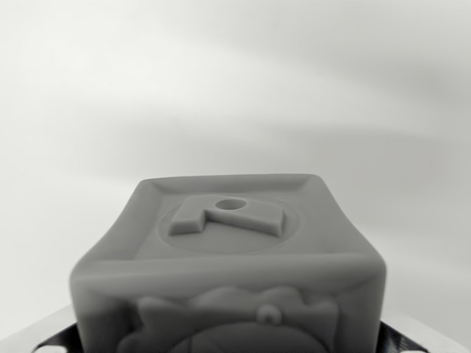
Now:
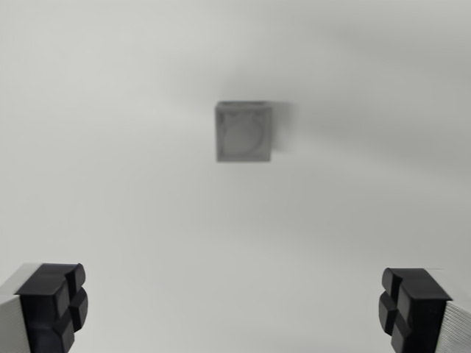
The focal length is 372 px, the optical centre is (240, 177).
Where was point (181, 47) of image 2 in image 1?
out of view
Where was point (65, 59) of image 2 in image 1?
out of view
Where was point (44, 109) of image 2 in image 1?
out of view
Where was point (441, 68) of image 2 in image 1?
out of view
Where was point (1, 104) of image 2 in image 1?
out of view
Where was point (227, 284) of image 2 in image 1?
out of view
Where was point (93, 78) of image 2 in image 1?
out of view
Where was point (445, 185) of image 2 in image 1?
out of view
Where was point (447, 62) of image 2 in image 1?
out of view
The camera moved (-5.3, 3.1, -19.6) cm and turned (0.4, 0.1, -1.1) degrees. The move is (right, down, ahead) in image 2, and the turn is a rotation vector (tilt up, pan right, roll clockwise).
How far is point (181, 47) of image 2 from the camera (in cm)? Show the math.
Same point in image 1: out of view, so can't triangulate
Depth ≈ 38.5 cm
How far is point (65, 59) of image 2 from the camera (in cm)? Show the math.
Same point in image 1: out of view, so can't triangulate
Depth ≈ 39.1 cm
